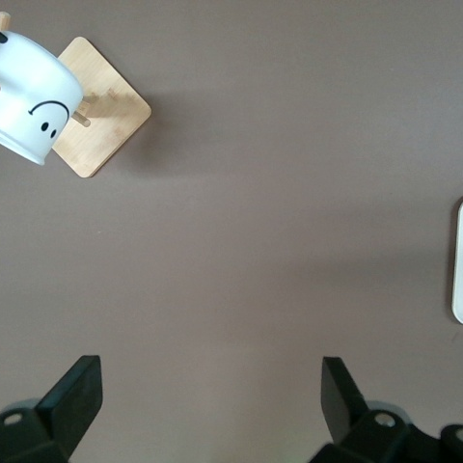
Question: If this picture were projected onto a translucent screen, which side would the white cup at 38,98 be on for someone watching from behind it: left or right?
Answer: right

Question: If the image centre were the origin and the x-axis pointed left, would the white cup at 38,98's x value be positive or negative?
Answer: positive

